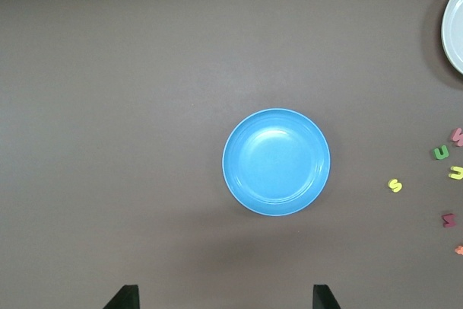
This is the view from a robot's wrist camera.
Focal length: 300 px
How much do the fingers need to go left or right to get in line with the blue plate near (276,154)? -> 6.7cm to the right
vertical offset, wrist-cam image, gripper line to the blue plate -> 7.6cm up
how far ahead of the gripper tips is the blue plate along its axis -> 40.1cm
